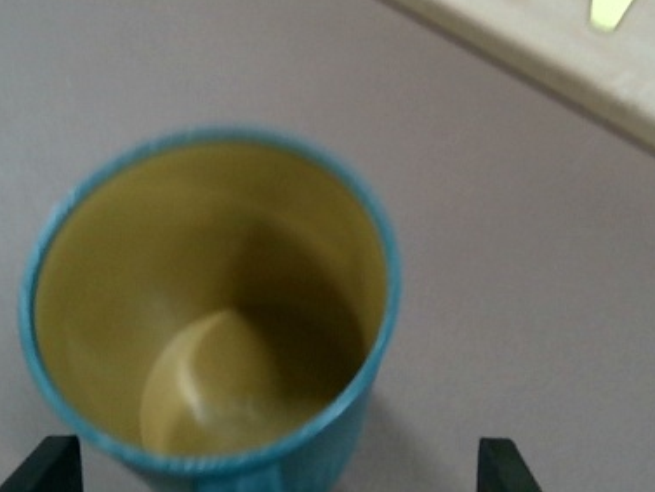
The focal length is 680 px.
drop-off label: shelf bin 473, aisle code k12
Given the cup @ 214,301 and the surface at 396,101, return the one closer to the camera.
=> the cup @ 214,301
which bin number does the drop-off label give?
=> the label gives bin number 473.
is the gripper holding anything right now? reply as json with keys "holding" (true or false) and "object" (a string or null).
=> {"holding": false, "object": null}
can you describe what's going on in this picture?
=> a blue mug with a yellowish inside is seen from above, close to the camera, and it looks empty. two dark gripper tips poke in at the bottom edge, and part of a pale, flat board-like thing with a small yellow object on it shows in the top right corner. the image is a bit blurry.
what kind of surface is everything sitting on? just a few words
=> a plain, smooth greyish surface
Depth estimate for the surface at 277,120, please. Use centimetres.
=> about 29.5 cm
